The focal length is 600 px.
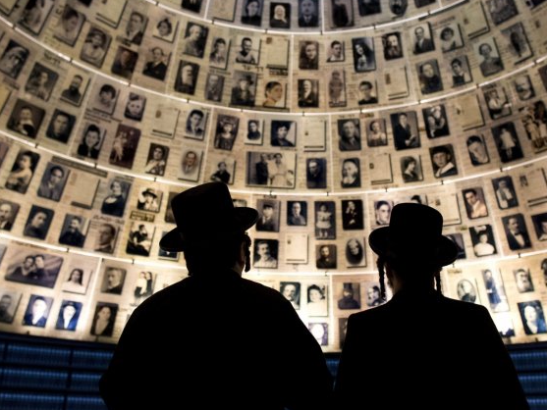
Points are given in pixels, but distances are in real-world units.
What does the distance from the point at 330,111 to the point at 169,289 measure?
1340 centimetres

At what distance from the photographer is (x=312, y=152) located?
15692 millimetres

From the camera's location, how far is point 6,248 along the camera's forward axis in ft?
43.1

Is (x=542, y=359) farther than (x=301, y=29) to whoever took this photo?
No

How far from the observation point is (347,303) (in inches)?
597

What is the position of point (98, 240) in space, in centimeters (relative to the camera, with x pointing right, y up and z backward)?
(-406, -83, -1424)

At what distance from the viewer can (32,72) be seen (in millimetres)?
13421

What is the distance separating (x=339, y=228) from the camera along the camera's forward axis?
50.6 ft

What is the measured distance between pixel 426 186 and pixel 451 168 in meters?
0.77

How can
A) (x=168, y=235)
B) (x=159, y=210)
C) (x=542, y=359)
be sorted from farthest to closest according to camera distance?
(x=159, y=210)
(x=542, y=359)
(x=168, y=235)

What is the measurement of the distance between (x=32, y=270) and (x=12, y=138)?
2.90m

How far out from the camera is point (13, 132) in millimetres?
13237

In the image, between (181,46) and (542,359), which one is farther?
(181,46)

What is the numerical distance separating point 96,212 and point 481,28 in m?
10.1

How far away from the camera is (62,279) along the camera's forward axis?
13.8 m

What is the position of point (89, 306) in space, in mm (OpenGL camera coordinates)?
(-4188, -2319, -14041)

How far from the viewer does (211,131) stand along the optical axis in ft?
50.5

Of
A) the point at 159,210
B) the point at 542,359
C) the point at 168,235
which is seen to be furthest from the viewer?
the point at 159,210

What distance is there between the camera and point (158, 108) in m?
15.0

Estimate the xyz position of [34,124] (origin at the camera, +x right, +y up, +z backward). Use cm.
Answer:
(-527, 181, -1351)

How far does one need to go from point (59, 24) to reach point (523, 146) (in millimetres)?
10929

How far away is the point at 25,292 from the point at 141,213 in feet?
10.2
